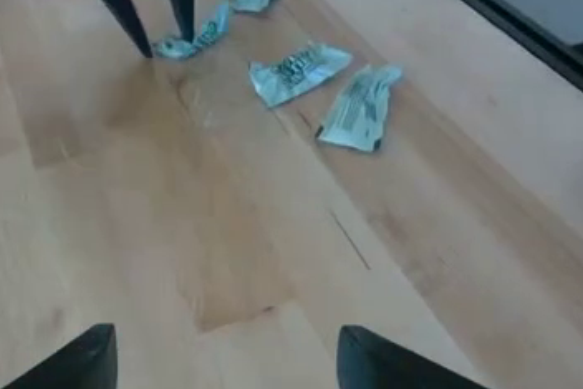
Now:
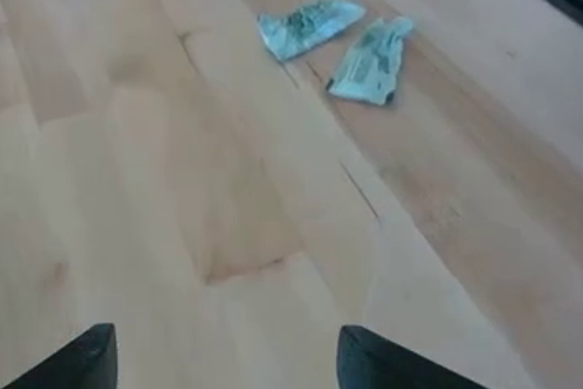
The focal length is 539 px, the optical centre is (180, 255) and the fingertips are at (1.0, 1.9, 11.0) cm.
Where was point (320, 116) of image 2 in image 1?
[310, 163]
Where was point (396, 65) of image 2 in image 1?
[383, 113]
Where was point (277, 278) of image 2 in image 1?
[269, 327]
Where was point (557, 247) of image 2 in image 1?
[538, 292]
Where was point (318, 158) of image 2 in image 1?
[308, 205]
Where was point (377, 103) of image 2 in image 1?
[365, 150]
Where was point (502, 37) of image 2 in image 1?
[485, 84]
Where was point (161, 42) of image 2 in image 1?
[155, 89]
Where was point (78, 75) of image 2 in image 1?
[75, 121]
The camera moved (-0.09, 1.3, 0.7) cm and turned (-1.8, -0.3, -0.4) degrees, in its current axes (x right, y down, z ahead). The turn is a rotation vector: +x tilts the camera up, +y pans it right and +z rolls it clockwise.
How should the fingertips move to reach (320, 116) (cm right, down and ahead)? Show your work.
Same point in image 1: (310, 163)
Lens distortion: small
With the camera's turn undone = (310, 163) rotated by (1.8, 0.3, 0.4) degrees = (314, 146)
Shift in y = 146 − 116 = 30 px
Pixels from centre = 146 − 255 = -109 px
Depth = (focal length × move down − pixels from centre × move ahead) ÷ shift = (539 × 1.3 − (-109) × 0.7) ÷ 30 = (700.7 − (-76.3)) ÷ 30 = 777 ÷ 30 = 25.9 cm
Right of the camera = (x − centre x) × depth ÷ focal length = (320 − 180) × 25.9 ÷ 539 = 6.7 cm
Down from the camera = (y − centre y) × depth ÷ focal length = (116 − 255) × 25.9 ÷ 539 = -6.7 cm
Offset = (right, down, depth) − fingertips = (6.7, -6.7, 25.9) − (1.0, 1.9, 11.0) = (5.7, -8.6, 14.9) cm
Between the fingers? no
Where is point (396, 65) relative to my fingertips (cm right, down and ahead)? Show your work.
Same point in image 1: (383, 113)
Lens distortion: small
With the camera's turn undone = (383, 113) rotated by (1.8, 0.3, 0.4) degrees = (389, 96)
Shift in y = 96 − 65 = 31 px
Pixels from centre = 96 − 255 = -159 px
Depth = (focal length × move down − pixels from centre × move ahead) ÷ shift = (539 × 1.3 − (-159) × 0.7) ÷ 31 = (700.7 − (-111.3)) ÷ 31 = 812 ÷ 31 = 26.2 cm
Right of the camera = (x − centre x) × depth ÷ focal length = (396 − 180) × 26.2 ÷ 539 = 10.5 cm
Down from the camera = (y − centre y) × depth ÷ focal length = (65 − 255) × 26.2 ÷ 539 = -9.2 cm
Offset = (right, down, depth) − fingertips = (10.5, -9.2, 26.2) − (1.0, 1.9, 11.0) = (9.5, -11.1, 15.2) cm
Between the fingers? no
